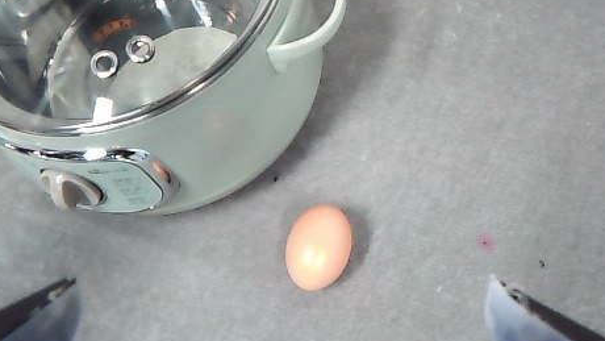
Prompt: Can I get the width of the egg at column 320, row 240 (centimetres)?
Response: I'd estimate 4.4 cm.

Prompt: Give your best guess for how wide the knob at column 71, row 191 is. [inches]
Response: Maybe 1.3 in.

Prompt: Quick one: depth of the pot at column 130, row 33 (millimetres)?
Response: 482 mm.

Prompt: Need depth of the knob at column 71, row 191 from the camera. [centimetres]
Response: The depth is 37.5 cm.

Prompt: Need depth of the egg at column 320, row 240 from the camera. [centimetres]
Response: I'd estimate 38.6 cm.

